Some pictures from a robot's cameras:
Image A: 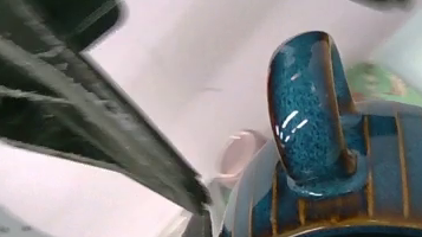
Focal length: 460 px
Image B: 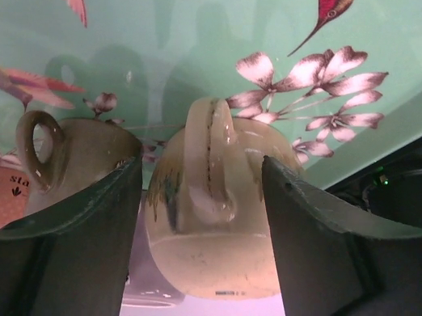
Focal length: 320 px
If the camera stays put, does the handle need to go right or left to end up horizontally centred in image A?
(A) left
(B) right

A

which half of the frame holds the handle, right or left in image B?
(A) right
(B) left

B

